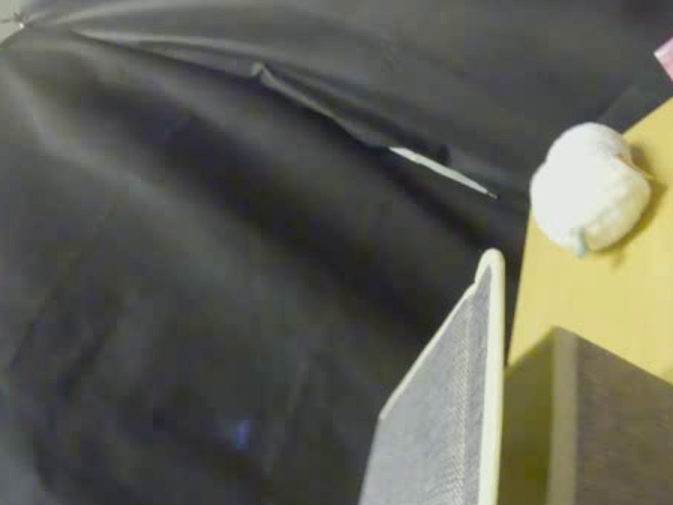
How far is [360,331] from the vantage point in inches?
25.79

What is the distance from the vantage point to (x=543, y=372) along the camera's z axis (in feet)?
0.622

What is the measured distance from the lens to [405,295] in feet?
2.368

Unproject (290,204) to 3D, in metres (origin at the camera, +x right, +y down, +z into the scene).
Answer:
(-0.073, -0.085, 0.755)

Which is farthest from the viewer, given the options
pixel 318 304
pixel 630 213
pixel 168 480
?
pixel 318 304

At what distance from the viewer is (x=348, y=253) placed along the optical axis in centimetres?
73.3

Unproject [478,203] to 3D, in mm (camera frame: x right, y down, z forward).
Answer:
(251, -109, 871)

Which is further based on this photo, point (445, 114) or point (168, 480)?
point (445, 114)

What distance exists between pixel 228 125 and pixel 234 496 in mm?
641

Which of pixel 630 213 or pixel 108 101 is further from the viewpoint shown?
pixel 108 101

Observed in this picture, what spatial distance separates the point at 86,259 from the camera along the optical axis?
0.606 m

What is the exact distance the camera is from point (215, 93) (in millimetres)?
830

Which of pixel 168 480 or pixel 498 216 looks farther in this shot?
pixel 498 216

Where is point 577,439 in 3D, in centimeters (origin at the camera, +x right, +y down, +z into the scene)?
(9.2, 8.1, 15.9)

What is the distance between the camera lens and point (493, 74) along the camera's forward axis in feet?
2.394

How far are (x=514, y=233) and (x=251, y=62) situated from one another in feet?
2.024

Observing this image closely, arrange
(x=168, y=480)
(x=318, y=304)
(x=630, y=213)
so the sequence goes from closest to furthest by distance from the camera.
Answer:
1. (x=630, y=213)
2. (x=168, y=480)
3. (x=318, y=304)

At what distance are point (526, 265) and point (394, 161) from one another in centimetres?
34.3

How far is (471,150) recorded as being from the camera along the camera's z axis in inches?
33.28

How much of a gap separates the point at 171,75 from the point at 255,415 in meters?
0.690

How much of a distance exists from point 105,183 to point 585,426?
0.710 m

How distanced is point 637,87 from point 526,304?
0.449m

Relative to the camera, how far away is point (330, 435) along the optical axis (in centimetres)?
56.9
